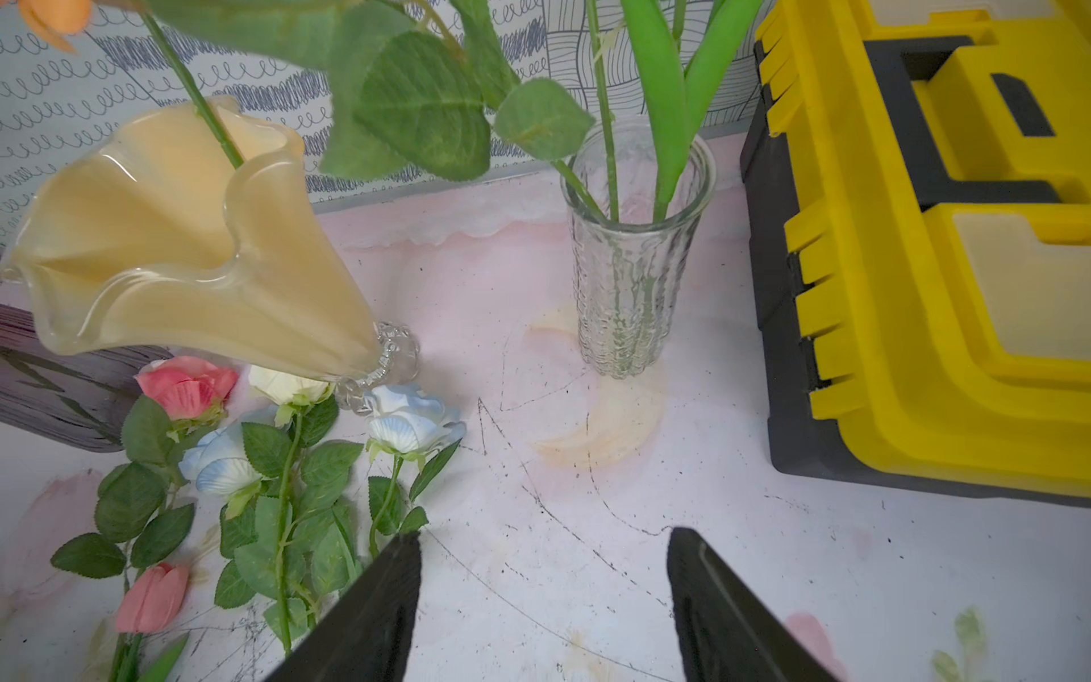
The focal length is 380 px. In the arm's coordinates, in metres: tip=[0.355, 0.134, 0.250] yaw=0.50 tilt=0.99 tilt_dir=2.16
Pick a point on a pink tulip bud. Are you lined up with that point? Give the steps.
Pink tulip bud: at (149, 607)
Where the gripper would land if lowered straight down: (580, 562)
Error right in the image ≈ -0.336 m
Error up in the image ≈ -0.034 m
Image right, in the arm's axes = (cos(yaw), sin(yaw)) = (cos(0.50), sin(0.50)) = (0.878, 0.479)
Image up, in the arm's axes = (-sin(yaw), cos(yaw)) = (-0.479, 0.878)
Move = error right * image right + error up * image up = -0.336 * (0.878, 0.479) + (-0.034) * (-0.479, 0.878) = (-0.279, -0.191) m
New position = tip + move = (0.355, 0.134) + (-0.279, -0.191) = (0.076, -0.057) m
Length of the move = sqrt((-0.279)^2 + (-0.191)^2) = 0.338 m
Lined up (within 0.02 m)? 0.338 >= 0.02, so no
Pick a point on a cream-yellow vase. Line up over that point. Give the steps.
Cream-yellow vase: at (172, 249)
Where the gripper would land if lowered straight down: (580, 562)
Error right in the image ≈ -0.243 m
Error up in the image ≈ 0.154 m
Image right, in the arm's axes = (cos(yaw), sin(yaw)) = (cos(0.50), sin(0.50)) = (0.878, 0.479)
Image up, in the arm's axes = (-sin(yaw), cos(yaw)) = (-0.479, 0.878)
Move = error right * image right + error up * image up = -0.243 * (0.878, 0.479) + 0.154 * (-0.479, 0.878) = (-0.287, 0.019) m
New position = tip + move = (0.355, 0.134) + (-0.287, 0.019) = (0.068, 0.153) m
Length of the move = sqrt((-0.287)^2 + 0.019^2) = 0.288 m
Lined up to begin with (within 0.02 m)? 0.288 >= 0.02, so no
